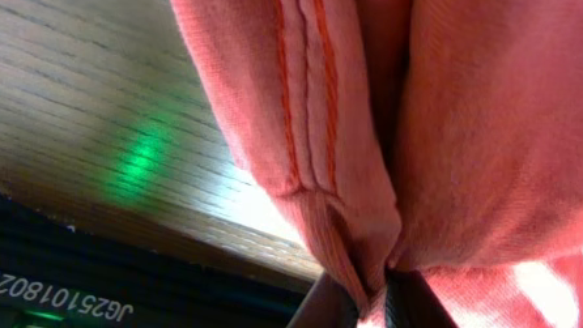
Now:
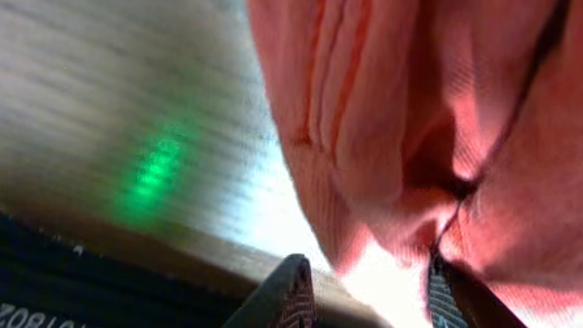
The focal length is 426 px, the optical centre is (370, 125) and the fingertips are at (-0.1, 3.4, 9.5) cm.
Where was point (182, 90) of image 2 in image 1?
[157, 79]
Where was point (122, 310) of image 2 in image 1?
[110, 281]
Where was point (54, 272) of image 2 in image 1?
[49, 247]
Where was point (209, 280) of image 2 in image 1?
[189, 254]
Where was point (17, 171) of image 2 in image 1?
[17, 155]
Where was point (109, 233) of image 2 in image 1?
[98, 210]
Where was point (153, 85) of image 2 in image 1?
[133, 75]
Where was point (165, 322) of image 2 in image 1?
[151, 291]
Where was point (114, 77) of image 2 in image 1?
[100, 69]
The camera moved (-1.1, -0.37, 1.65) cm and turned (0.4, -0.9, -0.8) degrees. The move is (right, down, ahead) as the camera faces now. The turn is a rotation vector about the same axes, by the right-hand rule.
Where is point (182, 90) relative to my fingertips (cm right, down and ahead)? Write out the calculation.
Match in image 1: (157, 79)
Lens distortion: small
Corrected for the turn = (157, 79) rotated by (-0.4, 0.9, 0.8) degrees = (166, 79)
Disparity in x = 166 - 182 = -16 px
Pixels from centre = 166 - 370 = -204 px
Depth = (focal length * move right - pixels from centre * move ahead) / disparity = (426 * (-1.1) - (-204) * 1.65) / (-16) = (-468.6 - (-336.6)) / (-16) = -132 / (-16) = 8.2 cm
Right of the camera = (x - centre x) * depth / focal length = (182 - 370) * 8.2 / 426 = -3.6 cm
Down from the camera = (y - centre y) * depth / focal length = (90 - 125) * 8.2 / 426 = -0.7 cm
From the fingertips = (right, down, depth) - fingertips = (-3.6, -0.7, 8.2) - (-0.1, 3.4, 9.5) = (-3.5, -4.1, -1.3) cm
Would the fingertips close on that exact spot? no
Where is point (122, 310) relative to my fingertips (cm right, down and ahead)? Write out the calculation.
Match in image 1: (110, 281)
Lens distortion: small
Corrected for the turn = (110, 281) rotated by (-0.4, 0.9, 0.8) degrees = (116, 279)
Disparity in y = 279 - 310 = -31 px
Pixels from centre = 279 - 125 = 154 px
Depth = (focal length * move down - pixels from centre * move ahead) / disparity = (426 * (-0.37) - 154 * 1.65) / (-31) = (-157.62 - 254.1) / (-31) = -411.72 / (-31) = 13.3 cm
Right of the camera ~ -7.9 cm
Down from the camera ~ 5.9 cm
From the fingertips = (right, down, depth) - fingertips = (-7.9, 5.9, 13.3) - (-0.1, 3.4, 9.5) = (-7.8, 2.5, 3.8) cm
Would the fingertips close on that exact spot? no
